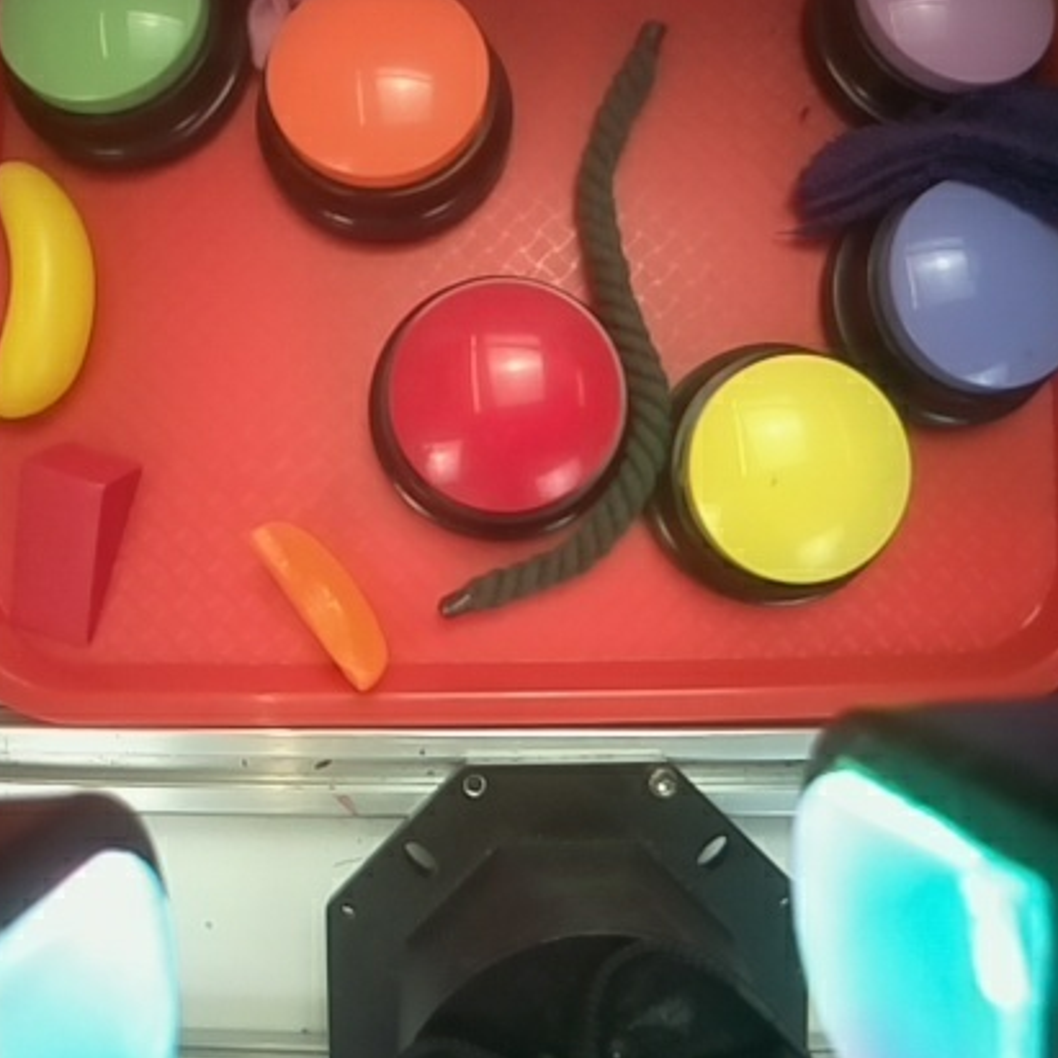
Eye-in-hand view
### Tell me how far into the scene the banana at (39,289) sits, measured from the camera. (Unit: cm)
27.1 cm

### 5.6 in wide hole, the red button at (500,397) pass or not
yes

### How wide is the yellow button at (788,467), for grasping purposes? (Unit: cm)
7.3 cm

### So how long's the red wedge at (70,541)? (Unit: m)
0.064 m

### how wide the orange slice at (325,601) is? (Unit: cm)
2.0 cm

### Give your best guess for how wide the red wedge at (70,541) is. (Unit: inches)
1.3 in

